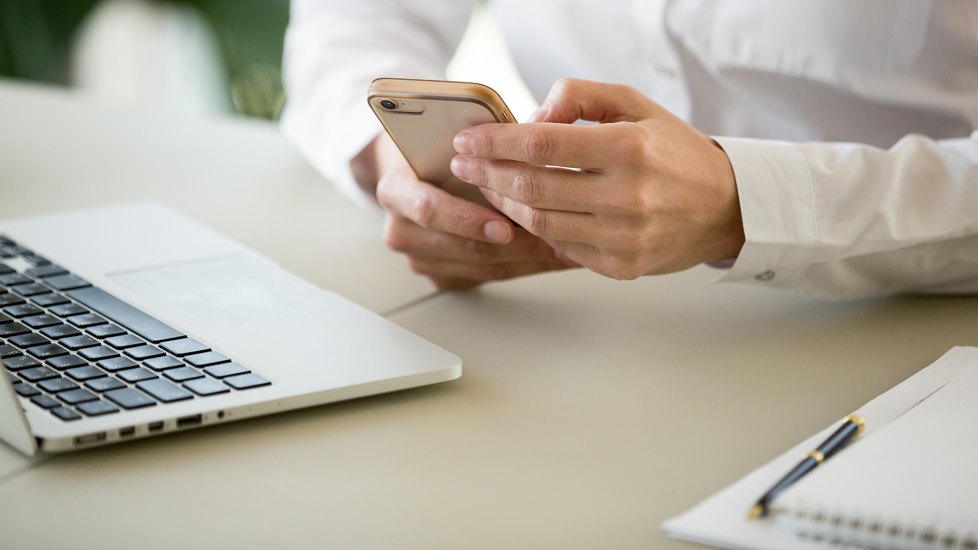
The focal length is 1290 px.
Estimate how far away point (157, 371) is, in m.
0.593
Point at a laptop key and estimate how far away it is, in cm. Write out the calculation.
Position in the image: (126, 315)
Opposite edges: (71, 291), (183, 337)
Span in pixels = √((183 - 71)² + (337 - 291)²) = 121 px
Physical span ≈ 6.1 cm
Distance from the camera = focal length · physical span / span in pixels = 1290 · 6.1 / 121 = 65.0 cm
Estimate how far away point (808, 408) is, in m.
0.618
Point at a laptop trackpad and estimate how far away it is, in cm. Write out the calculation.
Position in the image: (223, 292)
Opposite edges: (108, 276), (336, 305)
Span in pixels = √((336 - 108)² + (305 - 276)²) = 230 px
Physical span ≈ 12.5 cm
Distance from the camera = focal length · physical span / span in pixels = 1290 · 12.5 / 230 = 70.1 cm
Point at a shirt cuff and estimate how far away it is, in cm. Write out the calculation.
Position in the image: (771, 212)
Opposite edges: (766, 141), (780, 286)
Span in pixels = √((780 - 766)² + (286 - 141)²) = 146 px
Physical span ≈ 7.8 cm
Distance from the camera = focal length · physical span / span in pixels = 1290 · 7.8 / 146 = 68.9 cm
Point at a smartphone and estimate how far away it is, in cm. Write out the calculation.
Position in the image: (435, 124)
Opposite edges: (375, 80), (492, 208)
Span in pixels = √((492 - 375)² + (208 - 80)²) = 173 px
Physical span ≈ 8.7 cm
Distance from the camera = focal length · physical span / span in pixels = 1290 · 8.7 / 173 = 64.9 cm
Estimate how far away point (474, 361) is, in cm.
66.6
